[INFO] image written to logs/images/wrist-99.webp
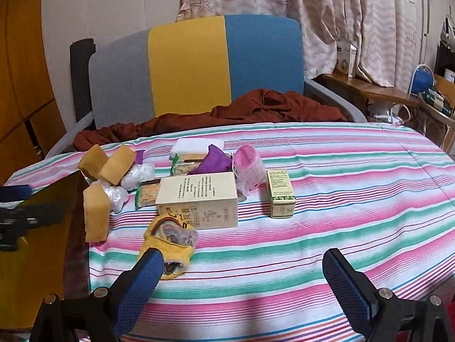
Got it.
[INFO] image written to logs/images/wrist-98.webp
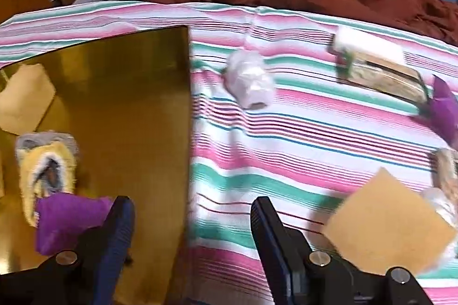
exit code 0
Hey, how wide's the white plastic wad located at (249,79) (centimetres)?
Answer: About 4.4 centimeters.
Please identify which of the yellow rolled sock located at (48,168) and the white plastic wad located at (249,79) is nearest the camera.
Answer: The yellow rolled sock, it seems.
